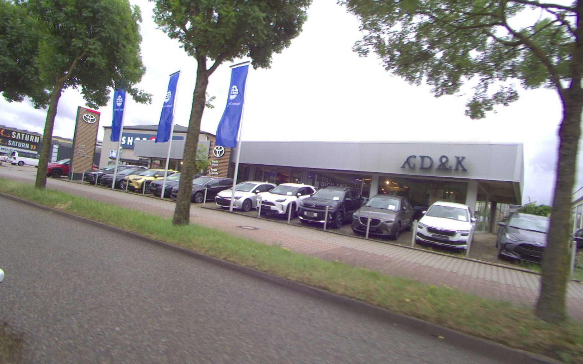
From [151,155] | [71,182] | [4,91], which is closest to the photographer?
[4,91]

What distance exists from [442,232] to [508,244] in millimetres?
1848

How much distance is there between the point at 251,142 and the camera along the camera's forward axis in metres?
22.0

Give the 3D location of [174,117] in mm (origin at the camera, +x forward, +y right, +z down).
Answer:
(17578, -6470, -3453)

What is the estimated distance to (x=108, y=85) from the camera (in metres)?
12.5

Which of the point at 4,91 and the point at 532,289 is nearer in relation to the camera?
the point at 532,289

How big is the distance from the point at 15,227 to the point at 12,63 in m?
11.6

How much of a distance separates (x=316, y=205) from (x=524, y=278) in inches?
286

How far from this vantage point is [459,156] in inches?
541

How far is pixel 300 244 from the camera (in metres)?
8.63

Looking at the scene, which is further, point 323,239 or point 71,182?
point 71,182

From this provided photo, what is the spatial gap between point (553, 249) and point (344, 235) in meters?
7.76

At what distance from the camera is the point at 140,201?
15.0m

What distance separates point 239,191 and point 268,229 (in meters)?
5.84

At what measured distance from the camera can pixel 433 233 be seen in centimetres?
1038

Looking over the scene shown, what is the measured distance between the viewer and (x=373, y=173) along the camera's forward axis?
17.8 metres

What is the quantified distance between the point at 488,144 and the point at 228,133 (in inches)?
461

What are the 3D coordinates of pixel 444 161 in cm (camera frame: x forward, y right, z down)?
(1408, 695, -90)

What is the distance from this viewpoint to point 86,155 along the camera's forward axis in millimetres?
25348

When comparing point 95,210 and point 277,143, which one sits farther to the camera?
point 277,143

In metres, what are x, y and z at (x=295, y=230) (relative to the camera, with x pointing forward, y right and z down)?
(11.35, 0.16, 1.71)

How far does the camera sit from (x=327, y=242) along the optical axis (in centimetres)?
935

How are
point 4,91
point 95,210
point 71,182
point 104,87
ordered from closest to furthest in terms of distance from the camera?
point 95,210, point 104,87, point 4,91, point 71,182
